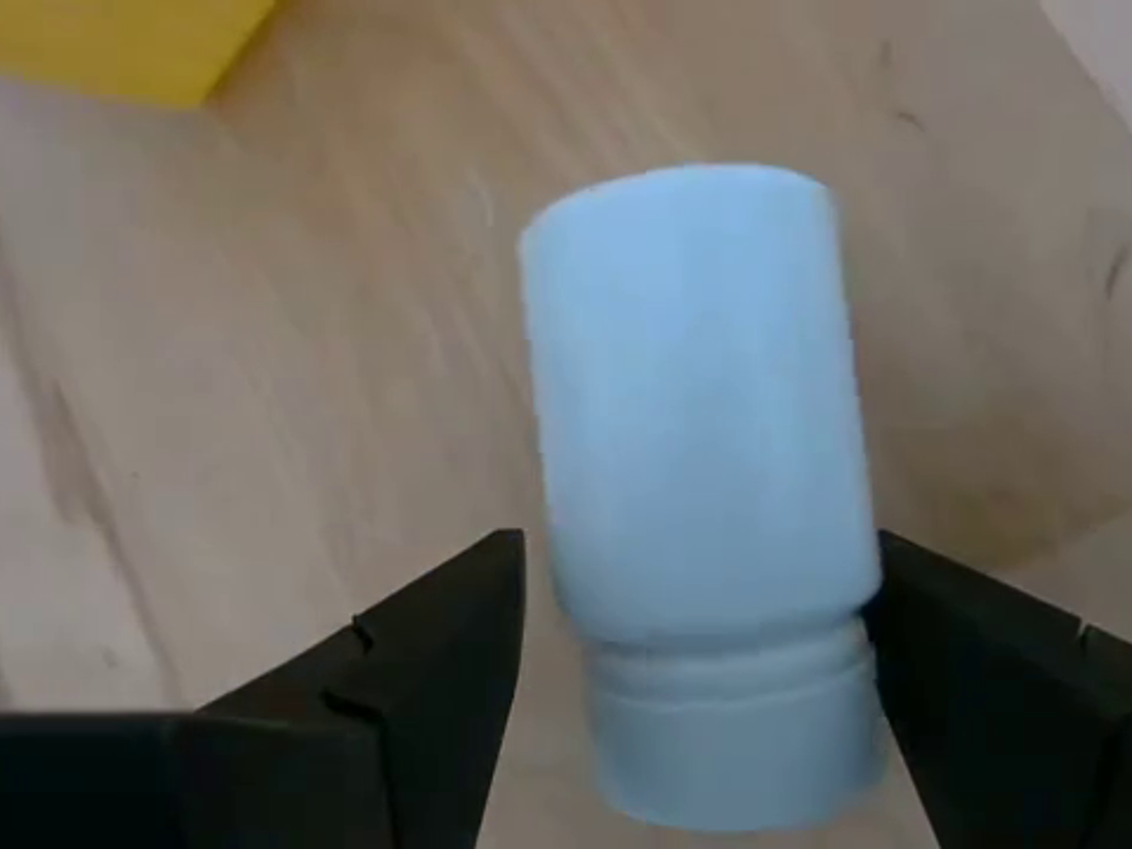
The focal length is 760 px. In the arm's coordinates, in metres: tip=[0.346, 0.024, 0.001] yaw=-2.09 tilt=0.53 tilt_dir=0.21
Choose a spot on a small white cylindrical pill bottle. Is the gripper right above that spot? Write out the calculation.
Small white cylindrical pill bottle: pixel (703, 472)
Where the gripper would land: (686, 560)
Offset right in the image ≈ 0.010 m
Offset up in the image ≈ 0.014 m
Image right, in the arm's axes = (cos(yaw), sin(yaw)) = (cos(-2.09), sin(-2.09)) = (-0.496, -0.868)
Image up, in the arm's axes = (-sin(yaw), cos(yaw)) = (0.868, -0.496)
Move = offset right · image right + offset up · image up = 0.010 · (-0.496, -0.868) + 0.014 · (0.868, -0.496) = (0.007, -0.016) m
Target = tip + move = (0.346, 0.024) + (0.007, -0.016) = (0.353, 0.008) m
Distance to move = √(0.007² + (-0.016)²) = 0.017 m
Lined up (within 0.02 m)? 0.017 < 0.02, so yes
